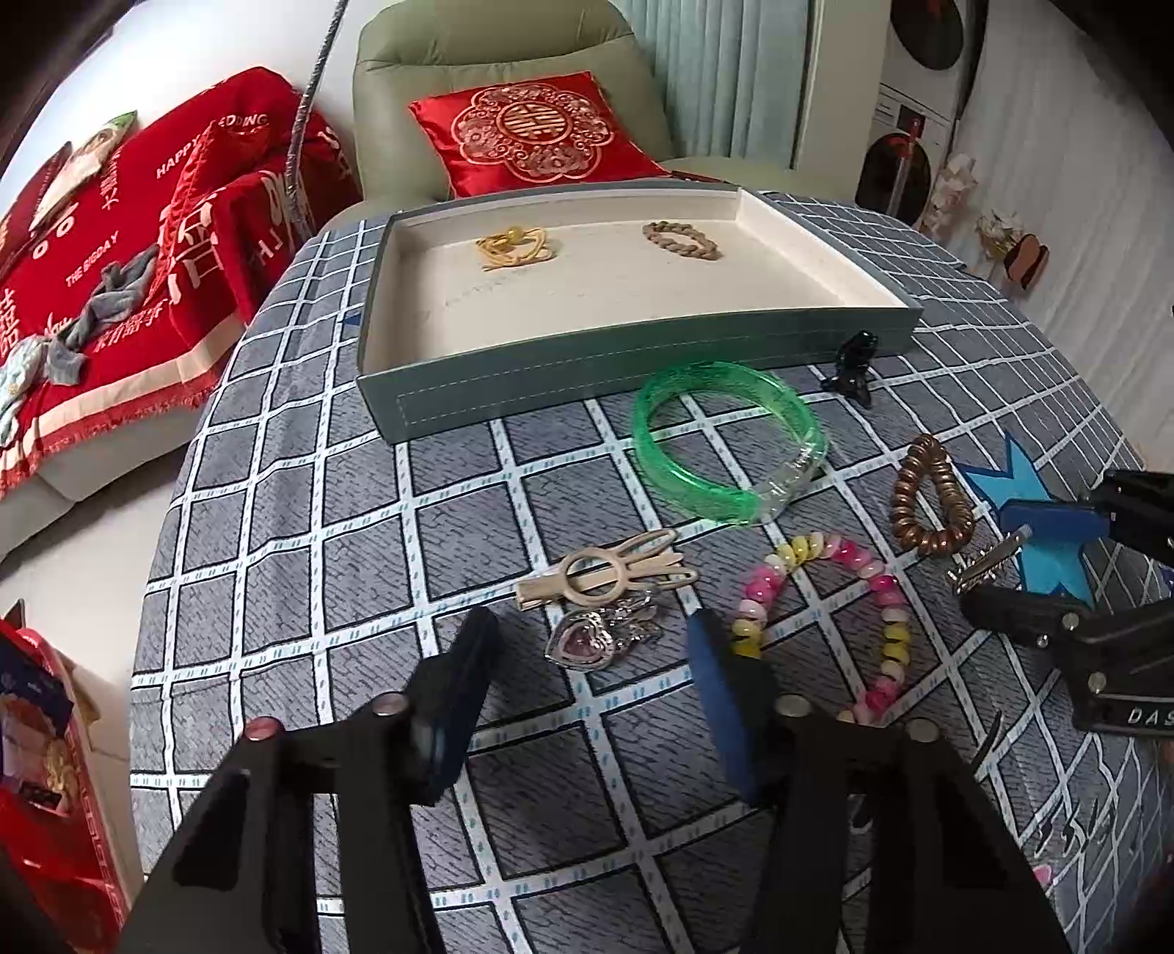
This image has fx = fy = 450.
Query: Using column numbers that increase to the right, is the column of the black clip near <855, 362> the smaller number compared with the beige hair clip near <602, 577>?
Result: No.
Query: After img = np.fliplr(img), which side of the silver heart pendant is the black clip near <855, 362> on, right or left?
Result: Left.
